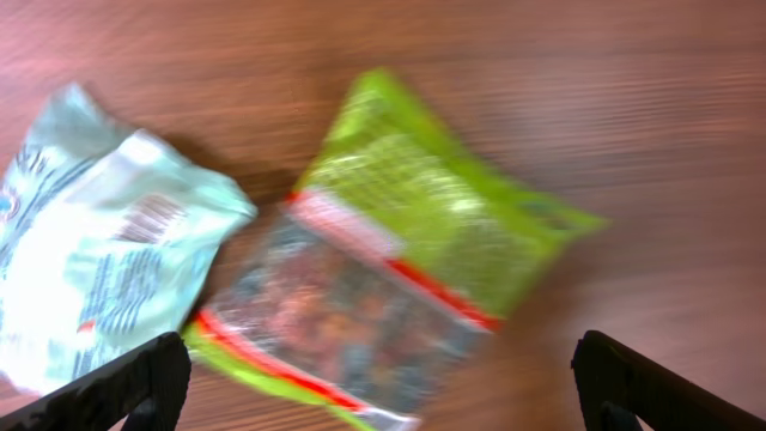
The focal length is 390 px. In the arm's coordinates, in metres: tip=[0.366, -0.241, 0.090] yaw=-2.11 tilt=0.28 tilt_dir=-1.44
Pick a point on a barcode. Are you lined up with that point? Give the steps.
Barcode: at (156, 213)
Spot straight below the gripper: (341, 240)
Error right in the image ≈ -0.070 m
Error up in the image ≈ 0.018 m
Image right, in the arm's axes = (cos(yaw), sin(yaw)) = (cos(-2.11), sin(-2.11)) = (-0.513, -0.858)
Image up, in the arm's axes = (-sin(yaw), cos(yaw)) = (0.858, -0.513)
Move = error right × image right + error up × image up = -0.070 × (-0.513, -0.858) + 0.018 × (0.858, -0.513) = (0.051, 0.051) m
Goal = tip + move = (0.366, -0.241) + (0.051, 0.051) = (0.417, -0.190) m
Distance to move = √(0.051² + 0.051²) = 0.072 m
Lined up (within 0.02 m)? 0.072 ≥ 0.02, so no
